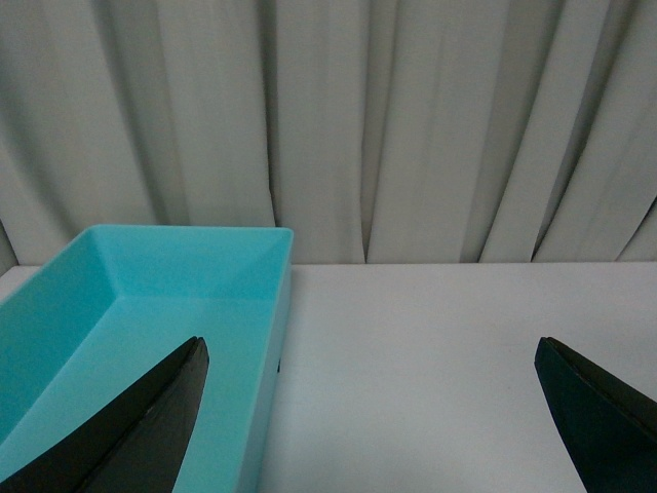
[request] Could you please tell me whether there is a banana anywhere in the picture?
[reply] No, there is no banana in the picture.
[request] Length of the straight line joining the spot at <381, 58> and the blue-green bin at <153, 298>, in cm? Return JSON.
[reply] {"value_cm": 38.9}
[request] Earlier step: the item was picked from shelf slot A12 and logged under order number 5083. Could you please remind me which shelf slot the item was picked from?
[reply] Slot A12
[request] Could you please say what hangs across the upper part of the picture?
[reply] Grey curtains
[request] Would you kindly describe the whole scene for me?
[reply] A pale, smooth table surface stands in front of grey, pleated curtains. An empty turquoise bin sits on the left, and two dark gripper fingers reach in from the lower left and lower right.
